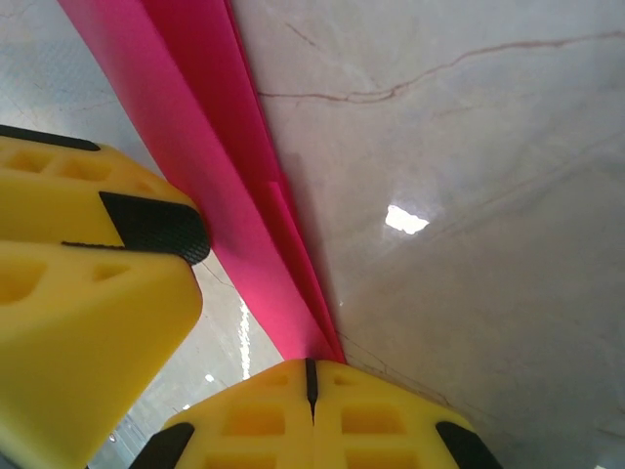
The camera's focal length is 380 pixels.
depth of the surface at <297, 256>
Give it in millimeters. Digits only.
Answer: 79
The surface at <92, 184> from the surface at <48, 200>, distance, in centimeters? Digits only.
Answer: 0.9
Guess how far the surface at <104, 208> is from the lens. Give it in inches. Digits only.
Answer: 3.3
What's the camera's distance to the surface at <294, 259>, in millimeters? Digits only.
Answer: 79
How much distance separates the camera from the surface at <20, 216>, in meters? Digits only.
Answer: 0.078
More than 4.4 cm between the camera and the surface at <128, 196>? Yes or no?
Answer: yes
